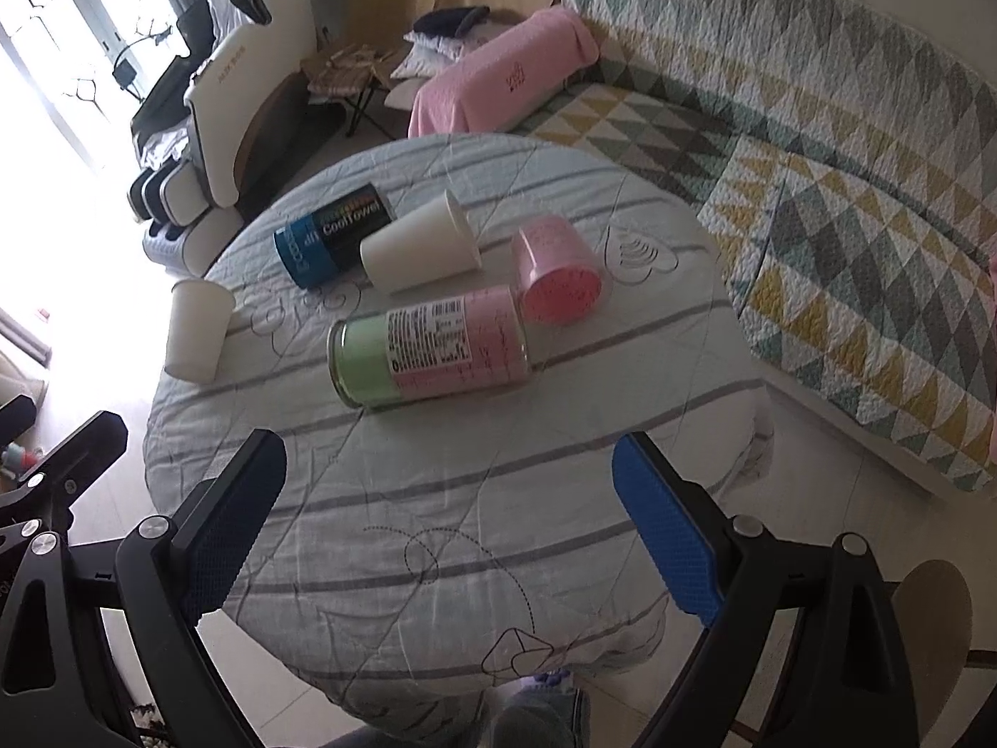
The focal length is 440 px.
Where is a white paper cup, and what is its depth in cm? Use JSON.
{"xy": [432, 243], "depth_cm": 34.2}
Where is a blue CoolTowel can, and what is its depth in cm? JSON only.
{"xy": [317, 249], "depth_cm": 38.2}
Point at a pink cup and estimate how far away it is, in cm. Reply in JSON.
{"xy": [559, 268], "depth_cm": 28.6}
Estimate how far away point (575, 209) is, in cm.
38.9
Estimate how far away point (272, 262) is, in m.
0.461
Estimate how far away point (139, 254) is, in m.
2.003
